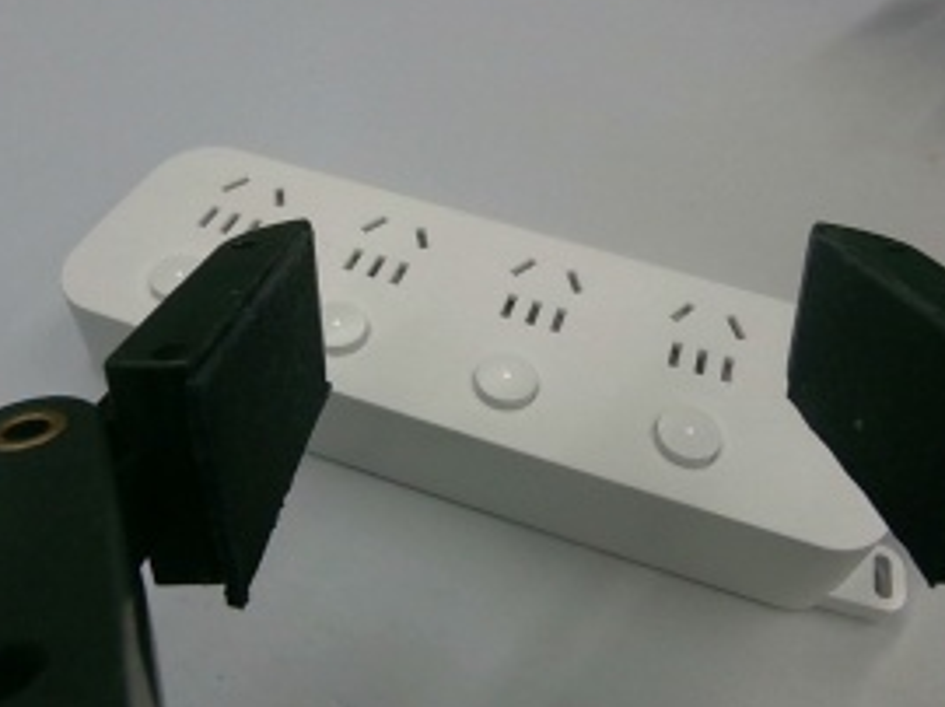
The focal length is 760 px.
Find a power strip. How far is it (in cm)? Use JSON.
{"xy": [554, 372], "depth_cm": 17.8}
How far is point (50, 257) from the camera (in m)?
0.232
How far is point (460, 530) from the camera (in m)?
0.182
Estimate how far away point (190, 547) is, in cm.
7.8
